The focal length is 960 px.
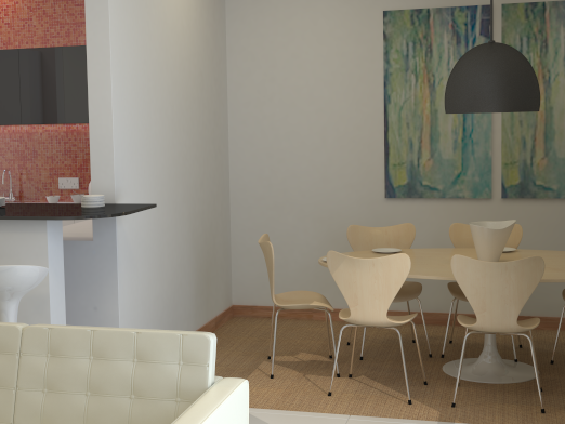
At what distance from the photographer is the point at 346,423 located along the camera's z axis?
213 inches

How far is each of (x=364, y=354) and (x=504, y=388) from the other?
1.18 m

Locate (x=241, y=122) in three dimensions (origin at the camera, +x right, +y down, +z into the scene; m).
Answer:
(-0.35, -0.76, 8.09)

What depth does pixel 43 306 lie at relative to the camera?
525 centimetres

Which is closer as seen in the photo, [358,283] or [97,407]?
[97,407]

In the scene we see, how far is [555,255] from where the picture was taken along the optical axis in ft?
21.9

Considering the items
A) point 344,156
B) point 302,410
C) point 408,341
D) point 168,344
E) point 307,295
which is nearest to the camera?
point 168,344

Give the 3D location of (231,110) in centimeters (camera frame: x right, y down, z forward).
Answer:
(-44, -86, 811)

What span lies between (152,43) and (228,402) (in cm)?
352

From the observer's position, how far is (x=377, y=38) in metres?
7.77

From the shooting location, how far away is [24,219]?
16.7ft

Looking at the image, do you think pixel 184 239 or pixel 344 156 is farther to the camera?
pixel 344 156

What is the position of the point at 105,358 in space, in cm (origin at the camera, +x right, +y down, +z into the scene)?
(-67, 56, 362)

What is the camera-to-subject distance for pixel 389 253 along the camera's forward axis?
6.88 m

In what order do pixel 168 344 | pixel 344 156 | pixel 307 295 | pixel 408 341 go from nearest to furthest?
pixel 168 344 → pixel 307 295 → pixel 408 341 → pixel 344 156

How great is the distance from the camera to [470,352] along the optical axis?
7019mm

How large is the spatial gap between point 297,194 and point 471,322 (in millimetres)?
2516

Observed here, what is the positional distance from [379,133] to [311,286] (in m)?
1.39

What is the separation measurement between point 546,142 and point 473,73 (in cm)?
170

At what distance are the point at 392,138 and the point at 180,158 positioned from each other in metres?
1.86

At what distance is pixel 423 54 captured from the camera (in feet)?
25.2

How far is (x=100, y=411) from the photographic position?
11.7 ft

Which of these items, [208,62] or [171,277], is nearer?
[171,277]
